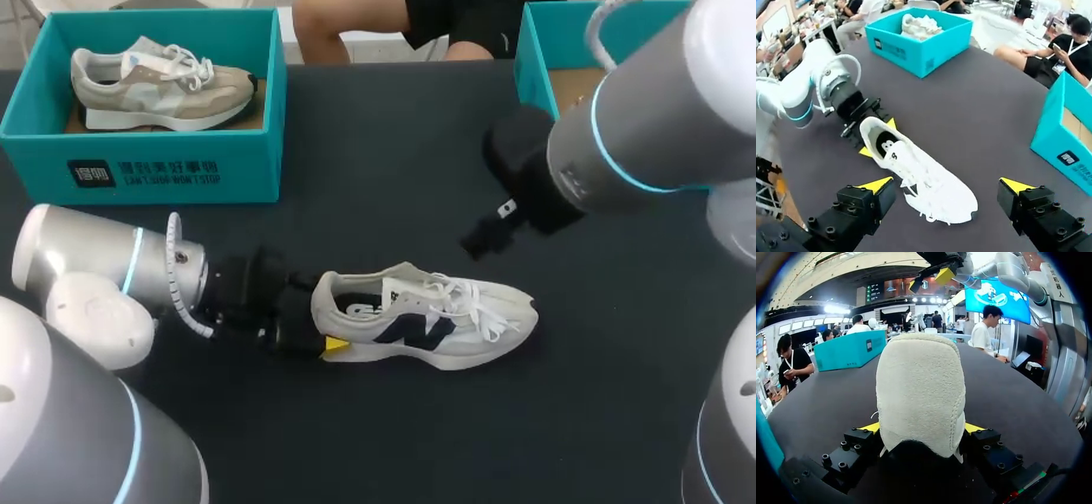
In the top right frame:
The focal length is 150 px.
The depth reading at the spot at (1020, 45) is seventy-nine inches.
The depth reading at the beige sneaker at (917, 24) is twenty inches.
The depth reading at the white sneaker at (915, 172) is ten inches.
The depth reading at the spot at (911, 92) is eighteen inches.
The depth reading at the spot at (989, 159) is thirteen inches.
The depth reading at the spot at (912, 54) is sixteen inches.
